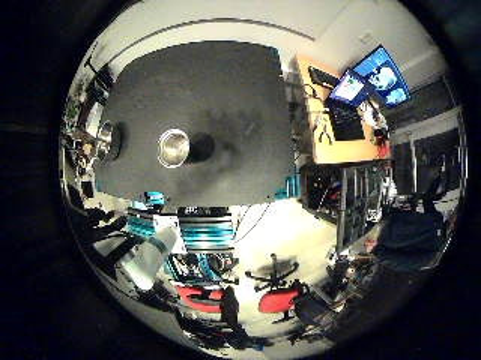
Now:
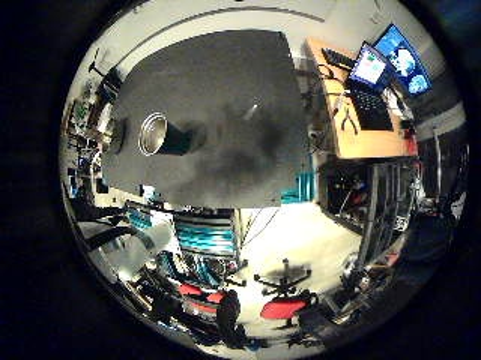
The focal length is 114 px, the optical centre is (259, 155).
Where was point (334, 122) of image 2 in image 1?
[313, 136]
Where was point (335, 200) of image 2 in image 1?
[315, 197]
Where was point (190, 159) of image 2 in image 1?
[199, 168]
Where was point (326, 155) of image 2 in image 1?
[305, 157]
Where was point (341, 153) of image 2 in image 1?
[318, 160]
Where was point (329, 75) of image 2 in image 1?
[313, 94]
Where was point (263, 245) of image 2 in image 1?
[252, 241]
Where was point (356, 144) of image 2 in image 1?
[331, 152]
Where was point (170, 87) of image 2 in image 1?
[172, 97]
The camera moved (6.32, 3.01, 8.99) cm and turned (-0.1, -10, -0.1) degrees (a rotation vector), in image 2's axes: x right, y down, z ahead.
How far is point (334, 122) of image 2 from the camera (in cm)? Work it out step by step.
Match in image 1: (313, 136)
Lens distortion: too large to triangulate
Depth ≈ 37.2 cm
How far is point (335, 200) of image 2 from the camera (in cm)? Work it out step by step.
Match in image 1: (315, 197)
Lens distortion: too large to triangulate
Depth ≈ 94.7 cm
